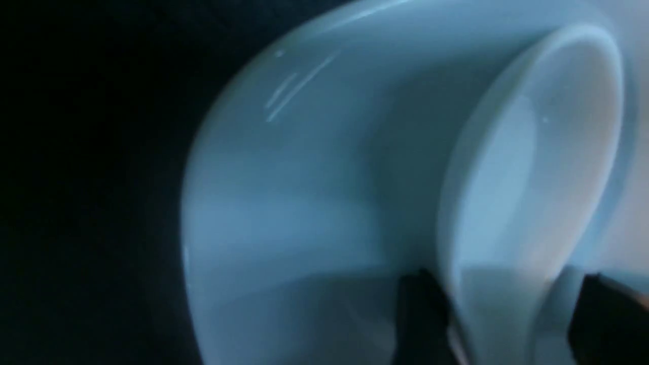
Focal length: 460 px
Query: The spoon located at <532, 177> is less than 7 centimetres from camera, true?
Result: no
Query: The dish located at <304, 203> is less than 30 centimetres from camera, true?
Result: yes
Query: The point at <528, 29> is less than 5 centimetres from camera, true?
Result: no
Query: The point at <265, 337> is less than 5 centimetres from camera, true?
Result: no
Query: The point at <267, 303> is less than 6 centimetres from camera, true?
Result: no
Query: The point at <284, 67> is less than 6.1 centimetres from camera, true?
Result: no
